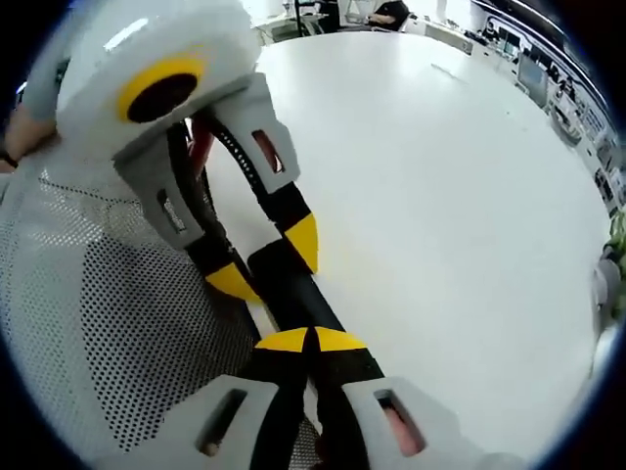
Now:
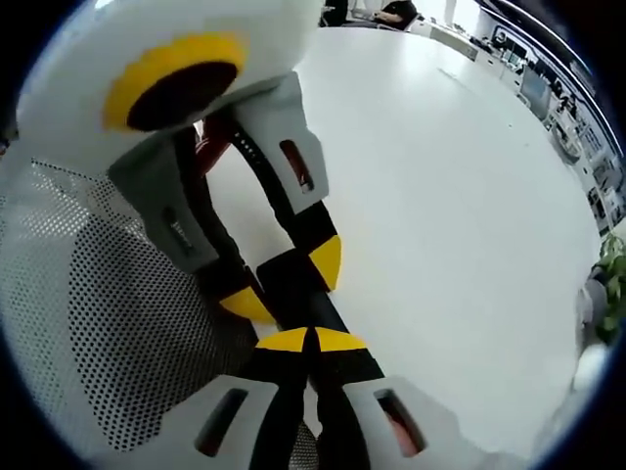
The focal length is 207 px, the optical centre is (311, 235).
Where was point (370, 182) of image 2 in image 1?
[365, 178]
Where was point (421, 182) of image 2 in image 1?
[416, 174]
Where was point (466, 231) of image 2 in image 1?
[467, 219]
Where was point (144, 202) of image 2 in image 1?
moved
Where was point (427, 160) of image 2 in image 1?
[422, 152]
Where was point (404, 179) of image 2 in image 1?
[399, 173]
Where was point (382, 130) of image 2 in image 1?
[376, 128]
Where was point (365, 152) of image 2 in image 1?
[359, 150]
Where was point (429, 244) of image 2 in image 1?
[429, 234]
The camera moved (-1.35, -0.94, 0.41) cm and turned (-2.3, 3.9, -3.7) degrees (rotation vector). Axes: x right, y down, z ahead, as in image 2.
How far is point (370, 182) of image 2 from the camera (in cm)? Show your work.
Match in image 1: (365, 178)
Lens distortion: small
Corrected for the turn = (365, 178) rotated by (2.3, -3.9, 3.7) degrees = (355, 173)
Disparity in x = 355 - 370 = -15 px
Pixels from centre = 355 - 311 = 44 px
Depth = (focal length · move right - pixels from centre · move ahead) / disparity = (207 · (-1.35) - 44 · 0.41) / (-15) = (-279.45 - 18.04) / (-15) = -297.49 / (-15) = 19.8 cm
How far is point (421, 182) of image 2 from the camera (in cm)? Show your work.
Match in image 1: (416, 174)
Lens distortion: too large to triangulate
Estimated depth ≈ 19.1 cm
